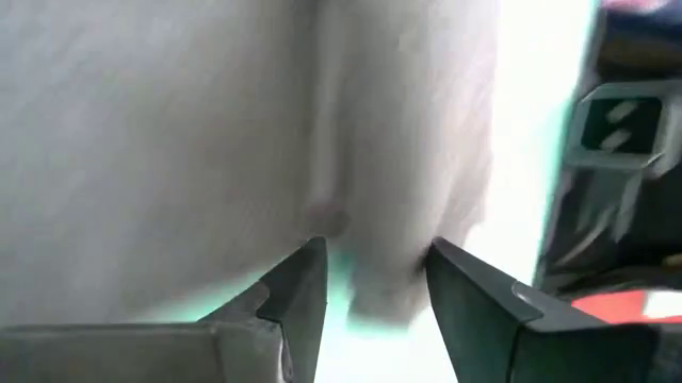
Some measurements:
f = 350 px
the spot at (x=136, y=299) camera depth = 9.7 centimetres.
closer to camera (the spot at (x=288, y=127) vs the spot at (x=310, y=286)) = The spot at (x=310, y=286).
the spot at (x=167, y=73) range from camera = 9.6 centimetres.
the spot at (x=51, y=52) camera range = 8.1 centimetres.
range to the spot at (x=158, y=177) = 9.7 centimetres.
the spot at (x=120, y=72) camera depth = 9.0 centimetres.
